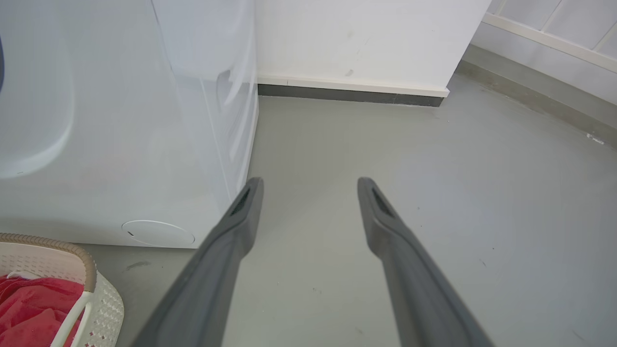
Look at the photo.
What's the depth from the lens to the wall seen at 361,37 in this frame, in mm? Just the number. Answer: 734
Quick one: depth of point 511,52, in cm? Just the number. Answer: 116.5
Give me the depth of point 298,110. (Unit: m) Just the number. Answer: 0.837
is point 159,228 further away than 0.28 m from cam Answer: Yes.
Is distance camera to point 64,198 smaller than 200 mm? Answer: No.
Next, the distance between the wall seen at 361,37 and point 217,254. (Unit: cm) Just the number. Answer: 82.0
